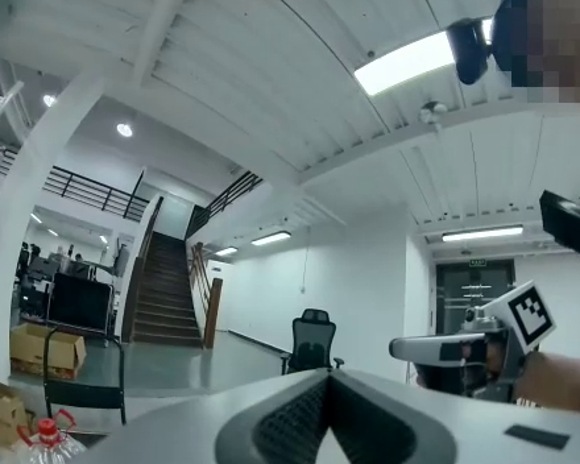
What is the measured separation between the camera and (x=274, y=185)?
8.526ft

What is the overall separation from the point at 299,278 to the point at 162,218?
6.74 metres

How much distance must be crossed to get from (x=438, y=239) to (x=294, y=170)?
3153mm

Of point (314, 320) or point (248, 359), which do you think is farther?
point (248, 359)

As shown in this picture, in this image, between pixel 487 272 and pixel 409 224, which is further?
pixel 487 272

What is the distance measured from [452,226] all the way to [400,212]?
40.78 inches

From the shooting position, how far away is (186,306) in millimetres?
3955

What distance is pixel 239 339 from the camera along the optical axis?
14.546ft

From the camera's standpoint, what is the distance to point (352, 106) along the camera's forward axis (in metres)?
1.64

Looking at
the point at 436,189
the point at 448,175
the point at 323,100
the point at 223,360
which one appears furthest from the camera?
the point at 223,360

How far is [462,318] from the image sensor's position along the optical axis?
315.5 centimetres

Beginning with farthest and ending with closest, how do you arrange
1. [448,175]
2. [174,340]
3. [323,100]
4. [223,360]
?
1. [174,340]
2. [223,360]
3. [448,175]
4. [323,100]

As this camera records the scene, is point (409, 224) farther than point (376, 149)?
Yes

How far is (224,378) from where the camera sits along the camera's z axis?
1890 millimetres

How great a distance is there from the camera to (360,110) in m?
1.65

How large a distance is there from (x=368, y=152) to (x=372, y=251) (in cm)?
151.8

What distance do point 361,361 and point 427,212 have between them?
252.7 cm

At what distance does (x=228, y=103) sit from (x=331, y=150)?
115.9 cm

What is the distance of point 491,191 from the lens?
6.120 ft

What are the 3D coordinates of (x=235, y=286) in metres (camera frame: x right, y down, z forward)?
(-1.653, 1.570, 5.792)

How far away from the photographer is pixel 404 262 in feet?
7.76

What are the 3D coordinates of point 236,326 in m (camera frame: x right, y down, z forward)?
(-1.502, 2.447, 4.965)

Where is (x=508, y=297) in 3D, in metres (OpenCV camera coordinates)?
(0.231, 0.059, 0.128)
